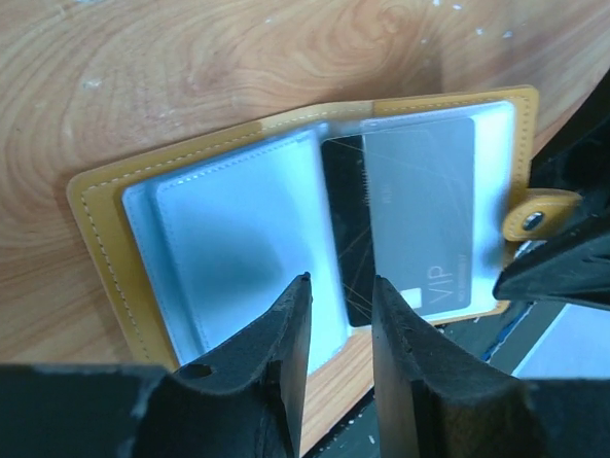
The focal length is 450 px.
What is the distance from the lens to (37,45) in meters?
0.104

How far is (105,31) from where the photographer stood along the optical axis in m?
0.111

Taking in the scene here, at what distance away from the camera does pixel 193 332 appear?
0.461 feet

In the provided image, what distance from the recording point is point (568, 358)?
0.456 meters

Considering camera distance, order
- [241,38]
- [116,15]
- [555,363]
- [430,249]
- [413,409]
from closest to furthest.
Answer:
[413,409] < [116,15] < [241,38] < [430,249] < [555,363]

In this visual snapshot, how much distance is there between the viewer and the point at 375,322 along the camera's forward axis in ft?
0.368

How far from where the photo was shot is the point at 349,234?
16.0 cm

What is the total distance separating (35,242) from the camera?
116 mm

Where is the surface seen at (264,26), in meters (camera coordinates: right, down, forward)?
(-0.012, -0.061, 0.135)

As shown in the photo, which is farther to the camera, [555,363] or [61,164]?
[555,363]

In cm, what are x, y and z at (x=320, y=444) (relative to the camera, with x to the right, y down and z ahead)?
(0.8, 10.6, 21.8)

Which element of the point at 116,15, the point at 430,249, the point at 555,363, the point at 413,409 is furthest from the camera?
the point at 555,363

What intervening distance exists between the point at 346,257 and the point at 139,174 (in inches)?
3.01

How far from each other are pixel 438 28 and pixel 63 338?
17.5cm

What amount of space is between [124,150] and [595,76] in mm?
314

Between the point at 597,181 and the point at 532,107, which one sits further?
the point at 597,181

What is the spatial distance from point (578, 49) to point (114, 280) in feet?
0.961

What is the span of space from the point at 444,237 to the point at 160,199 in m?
0.100

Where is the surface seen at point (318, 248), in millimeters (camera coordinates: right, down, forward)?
(5, 7, 159)

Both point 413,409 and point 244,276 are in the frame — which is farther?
point 244,276

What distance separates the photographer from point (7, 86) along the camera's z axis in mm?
103

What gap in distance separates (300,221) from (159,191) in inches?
1.89

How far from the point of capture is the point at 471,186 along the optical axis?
0.156 metres
